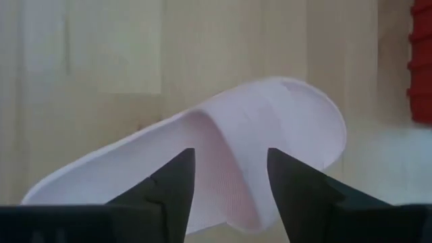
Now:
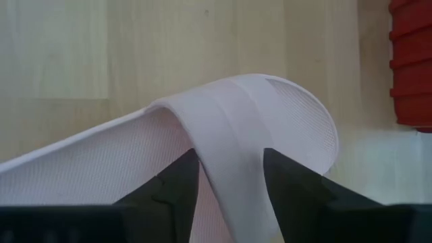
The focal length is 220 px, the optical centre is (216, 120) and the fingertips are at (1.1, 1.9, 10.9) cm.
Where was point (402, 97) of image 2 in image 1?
[418, 96]
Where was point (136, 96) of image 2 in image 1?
[183, 93]
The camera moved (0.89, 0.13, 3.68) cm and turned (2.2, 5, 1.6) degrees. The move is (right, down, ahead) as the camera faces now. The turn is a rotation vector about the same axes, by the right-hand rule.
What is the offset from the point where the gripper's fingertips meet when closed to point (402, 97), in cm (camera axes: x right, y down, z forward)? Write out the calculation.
In image 1: (418, 96)
Lens distortion: small
Without the rotation = (418, 96) rotated by (-2.2, -5, -1.6) degrees = (384, 101)
Shift in x = 384 - 402 = -18 px
Pixels from centre = 384 - 216 = 168 px
Depth = (focal length · move right - pixels from centre · move ahead) / shift = (220 · 0.89 - 168 · 3.68) / (-18) = (195.8 - 618.24) / (-18) = -422.44 / (-18) = 23.5 cm
Right of the camera ≈ 20.2 cm
Down from the camera ≈ -2.4 cm
From the fingertips = (right, down, depth) - fingertips = (20.2, -2.4, 23.5) - (1.1, 1.9, 10.9) = (19.1, -4.3, 12.6) cm
Would closing now pinch that exact spot? no
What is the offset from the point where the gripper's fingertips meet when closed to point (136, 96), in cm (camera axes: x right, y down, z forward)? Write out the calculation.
In image 1: (183, 93)
Lens distortion: small
Without the rotation = (183, 93) rotated by (-2.2, -5, -1.6) degrees = (163, 102)
Shift in x = 163 - 136 = 27 px
Pixels from centre = 163 - 216 = -53 px
Depth = (focal length · move right - pixels from centre · move ahead) / shift = (220 · 0.89 - (-53) · 3.68) / 27 = (195.8 - (-195.04)) / 27 = 390.84 / 27 = 14.5 cm
Right of the camera = (x - centre x) · depth / focal length = (136 - 216) · 14.5 / 220 = -5.3 cm
Down from the camera = (y - centre y) · depth / focal length = (96 - 120) · 14.5 / 220 = -1.6 cm
From the fingertips = (right, down, depth) - fingertips = (-5.3, -1.6, 14.5) - (1.1, 1.9, 10.9) = (-6.4, -3.5, 3.6) cm
Would closing now pinch that exact spot? no
